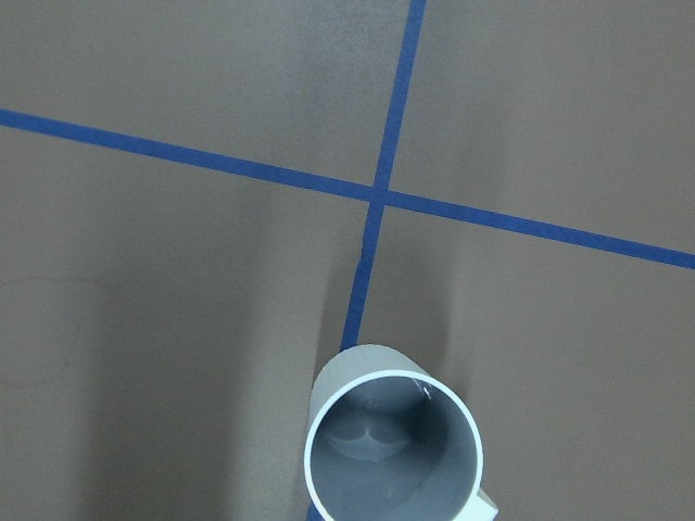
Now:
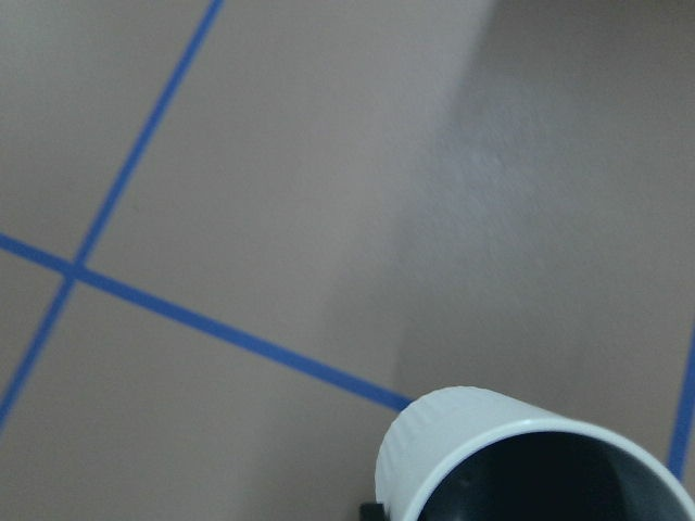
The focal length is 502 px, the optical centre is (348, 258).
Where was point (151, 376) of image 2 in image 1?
out of view
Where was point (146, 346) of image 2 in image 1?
out of view
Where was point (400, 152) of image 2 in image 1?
out of view
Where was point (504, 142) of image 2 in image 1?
out of view
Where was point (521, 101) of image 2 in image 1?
out of view
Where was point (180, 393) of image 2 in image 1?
out of view
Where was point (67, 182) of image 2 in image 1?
out of view
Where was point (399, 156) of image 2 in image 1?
out of view
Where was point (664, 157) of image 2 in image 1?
out of view
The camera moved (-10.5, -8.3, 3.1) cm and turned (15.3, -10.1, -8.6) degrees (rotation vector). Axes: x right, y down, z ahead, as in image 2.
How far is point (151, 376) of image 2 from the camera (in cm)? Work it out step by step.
Match in image 1: out of view, so can't triangulate
Depth ≈ 32.5 cm
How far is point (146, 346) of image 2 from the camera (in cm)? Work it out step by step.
Match in image 1: out of view, so can't triangulate
Depth ≈ 33.1 cm
